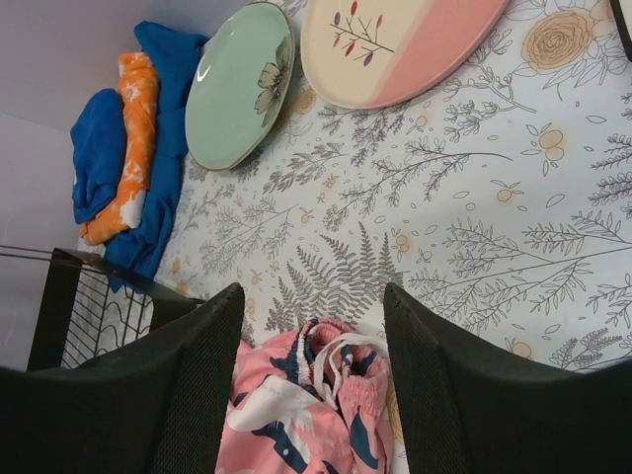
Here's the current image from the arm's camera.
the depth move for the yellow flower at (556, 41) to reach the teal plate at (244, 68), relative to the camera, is farther
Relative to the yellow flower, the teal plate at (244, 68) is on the left in the image.
